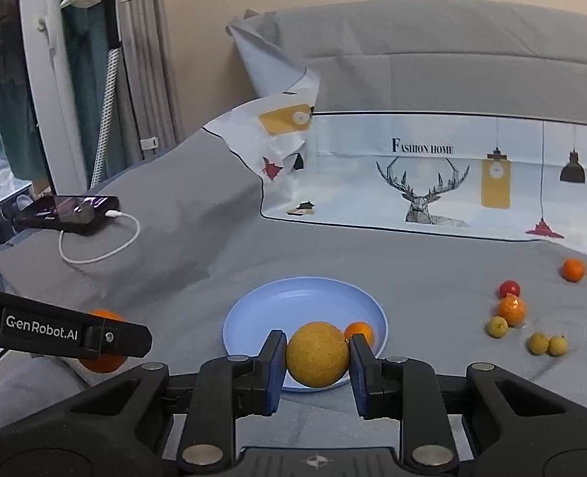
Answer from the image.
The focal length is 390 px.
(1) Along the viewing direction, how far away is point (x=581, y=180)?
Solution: Roughly 61.6 cm
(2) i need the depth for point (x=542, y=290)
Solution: Roughly 49.3 cm
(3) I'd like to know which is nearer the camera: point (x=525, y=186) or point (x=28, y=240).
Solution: Point (x=28, y=240)
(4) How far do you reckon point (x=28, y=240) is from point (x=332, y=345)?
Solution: Roughly 44.8 cm
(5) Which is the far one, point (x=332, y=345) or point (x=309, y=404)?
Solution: Point (x=309, y=404)
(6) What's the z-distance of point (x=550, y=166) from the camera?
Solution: Roughly 64.3 cm
